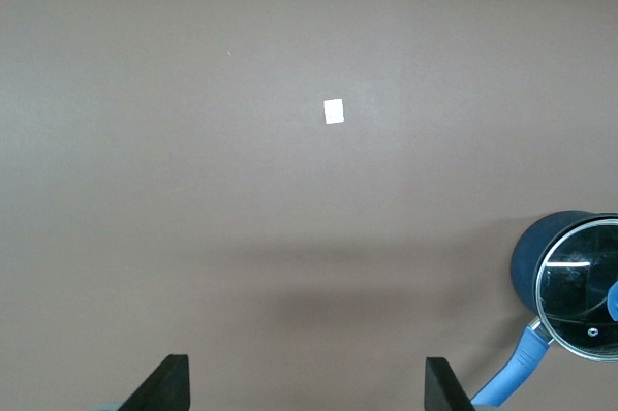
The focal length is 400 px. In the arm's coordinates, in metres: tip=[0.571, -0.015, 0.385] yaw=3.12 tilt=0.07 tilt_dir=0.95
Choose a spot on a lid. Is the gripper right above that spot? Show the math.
Lid: pixel (610, 249)
Spot straight below the gripper: (337, 216)
Offset right in the image ~ 0.316 m
Offset up in the image ~ -0.030 m
Image right, in the arm's axes = (cos(yaw), sin(yaw)) = (cos(3.12), sin(3.12)) = (-1.000, 0.022)
Image up, in the arm's axes = (-sin(yaw), cos(yaw)) = (-0.022, -1.000)
Move = offset right * image right + offset up * image up = 0.316 * (-1.000, 0.022) + (-0.030) * (-0.022, -1.000) = (-0.315, 0.037) m
Target = tip + move = (0.571, -0.015) + (-0.315, 0.037) = (0.256, 0.022) m
Distance to move = sqrt((-0.315)**2 + 0.037**2) = 0.317 m
Lined up (within 0.02 m)? 0.317 >= 0.02, so no
